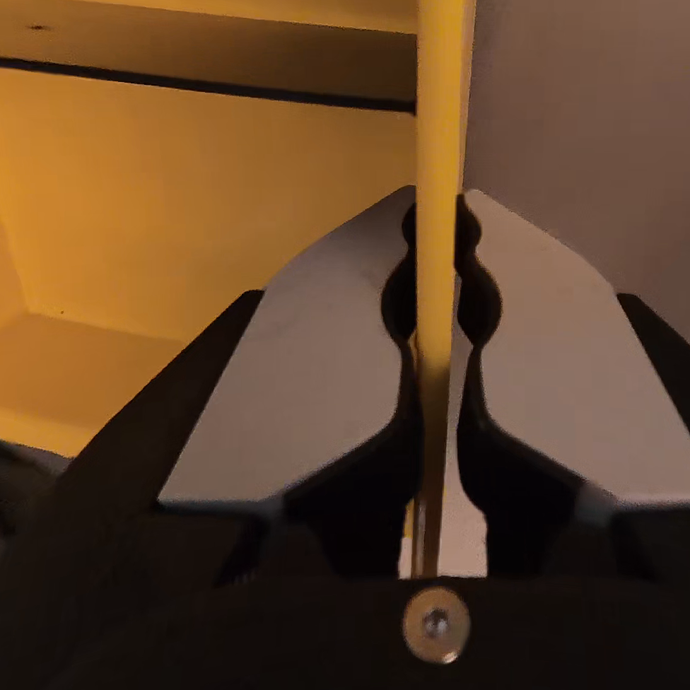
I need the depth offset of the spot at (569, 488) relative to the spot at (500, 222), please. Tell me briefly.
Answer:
Looks like -4.1 centimetres.
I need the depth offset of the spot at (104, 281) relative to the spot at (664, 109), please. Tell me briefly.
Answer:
Looks like 9.2 centimetres.
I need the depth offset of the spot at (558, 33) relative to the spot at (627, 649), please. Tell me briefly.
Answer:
Looks like 9.4 centimetres.
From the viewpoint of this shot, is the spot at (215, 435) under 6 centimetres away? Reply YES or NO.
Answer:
NO.
